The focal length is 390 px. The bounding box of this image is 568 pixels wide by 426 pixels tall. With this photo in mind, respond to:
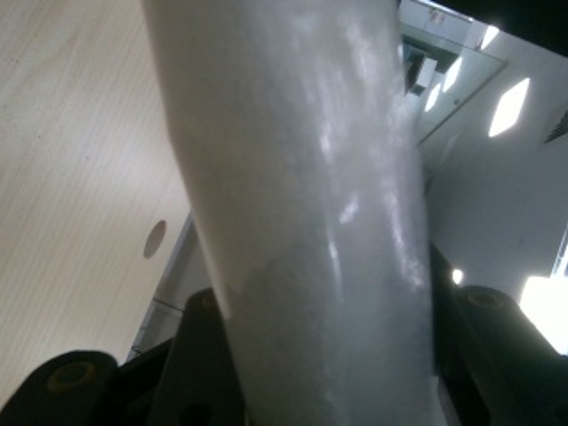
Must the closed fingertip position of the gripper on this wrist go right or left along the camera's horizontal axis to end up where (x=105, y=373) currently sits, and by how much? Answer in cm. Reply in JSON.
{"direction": "left", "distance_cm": 4.0}

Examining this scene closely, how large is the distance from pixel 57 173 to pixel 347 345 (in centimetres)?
25.9

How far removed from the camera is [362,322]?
6.2 cm

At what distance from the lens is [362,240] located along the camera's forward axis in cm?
6.2

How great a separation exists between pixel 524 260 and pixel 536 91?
1539mm

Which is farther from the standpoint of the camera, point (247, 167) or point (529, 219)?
point (529, 219)

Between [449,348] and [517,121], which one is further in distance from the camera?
[517,121]

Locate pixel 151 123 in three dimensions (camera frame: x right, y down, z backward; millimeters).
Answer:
(-123, -84, -363)

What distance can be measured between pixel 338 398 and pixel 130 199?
35.8 centimetres

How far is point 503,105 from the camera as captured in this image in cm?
364.2

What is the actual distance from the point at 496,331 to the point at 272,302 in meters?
0.04

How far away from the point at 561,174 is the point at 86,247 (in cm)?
358.7

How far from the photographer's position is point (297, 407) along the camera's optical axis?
0.06 meters

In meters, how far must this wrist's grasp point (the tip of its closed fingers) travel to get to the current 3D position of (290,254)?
0.05

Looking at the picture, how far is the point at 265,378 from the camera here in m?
0.06

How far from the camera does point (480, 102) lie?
381.1 centimetres

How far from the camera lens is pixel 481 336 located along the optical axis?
0.209ft

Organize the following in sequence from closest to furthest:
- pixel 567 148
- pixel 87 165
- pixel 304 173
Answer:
pixel 304 173
pixel 87 165
pixel 567 148

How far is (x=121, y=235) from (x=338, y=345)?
374mm

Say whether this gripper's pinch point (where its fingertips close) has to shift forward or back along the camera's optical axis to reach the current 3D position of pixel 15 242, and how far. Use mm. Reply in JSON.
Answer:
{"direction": "forward", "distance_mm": 132}

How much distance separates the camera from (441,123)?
3.92 metres

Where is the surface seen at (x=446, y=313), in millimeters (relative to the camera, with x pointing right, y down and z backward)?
(31, 19, -72)

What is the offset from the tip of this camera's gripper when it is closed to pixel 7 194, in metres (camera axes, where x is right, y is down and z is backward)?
(-0.169, -0.017, -0.110)

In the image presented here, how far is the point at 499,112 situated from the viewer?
12.054 ft

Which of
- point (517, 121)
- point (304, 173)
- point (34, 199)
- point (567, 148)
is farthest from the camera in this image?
point (517, 121)

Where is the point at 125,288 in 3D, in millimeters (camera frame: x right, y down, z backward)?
(-186, 88, -454)

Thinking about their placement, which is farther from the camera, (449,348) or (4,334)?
(4,334)
